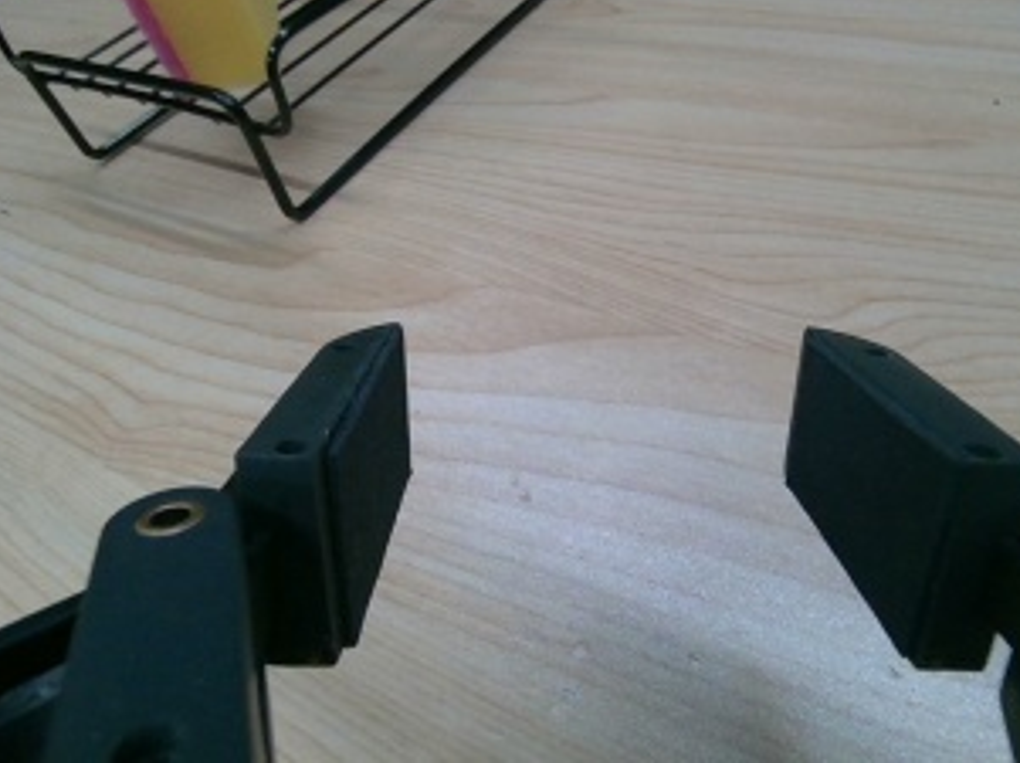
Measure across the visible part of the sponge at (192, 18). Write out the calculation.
Physical span ≈ 3.7 cm
Endpoints: (137, 18), (276, 18)
Span in pixels = 276 − 137 = 139 px
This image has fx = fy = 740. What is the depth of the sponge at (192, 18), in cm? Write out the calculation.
Distance from the camera = focal length × physical span / span in pixels = 740 × 3.7 / 139 = 19.7 cm
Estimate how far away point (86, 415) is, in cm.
19.3
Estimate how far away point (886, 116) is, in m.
0.222
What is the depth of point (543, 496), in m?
0.156
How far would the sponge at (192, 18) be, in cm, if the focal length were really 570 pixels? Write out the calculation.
Distance from the camera = focal length × physical span / span in pixels = 570 × 3.7 / 139 = 15.2 cm
